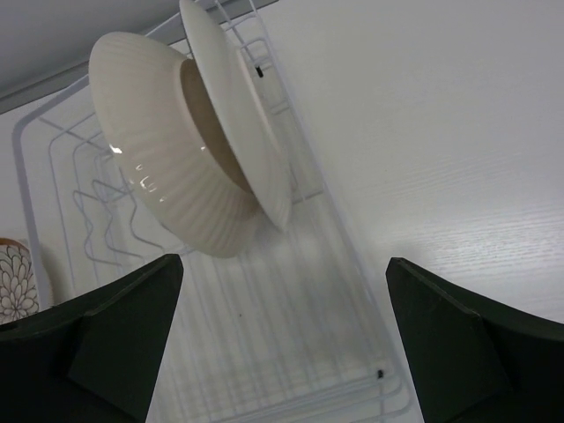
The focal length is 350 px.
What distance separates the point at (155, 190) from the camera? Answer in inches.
8.1 inches
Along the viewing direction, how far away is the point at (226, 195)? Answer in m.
0.243 meters
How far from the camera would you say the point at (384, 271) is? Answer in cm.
33.9 centimeters
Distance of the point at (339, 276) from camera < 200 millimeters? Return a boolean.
False
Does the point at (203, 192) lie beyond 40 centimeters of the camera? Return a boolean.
False
